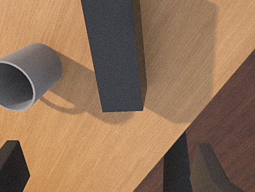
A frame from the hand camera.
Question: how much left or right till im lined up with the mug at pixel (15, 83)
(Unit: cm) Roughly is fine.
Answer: left: 18 cm

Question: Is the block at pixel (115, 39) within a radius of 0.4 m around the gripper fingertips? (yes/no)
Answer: yes

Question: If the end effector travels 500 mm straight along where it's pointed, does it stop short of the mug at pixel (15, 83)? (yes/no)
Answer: no

